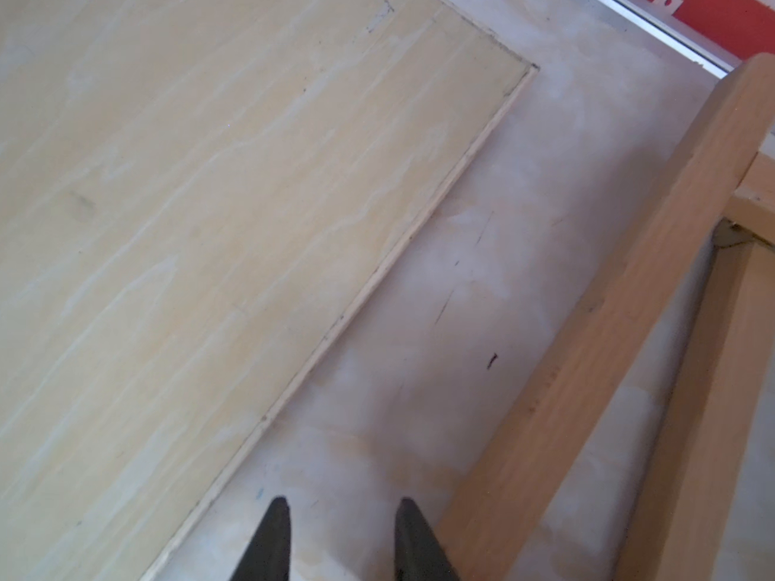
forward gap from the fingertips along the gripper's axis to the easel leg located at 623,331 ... 5.0 centimeters
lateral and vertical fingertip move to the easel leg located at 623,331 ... 9.4 centimeters right, 2.1 centimeters up
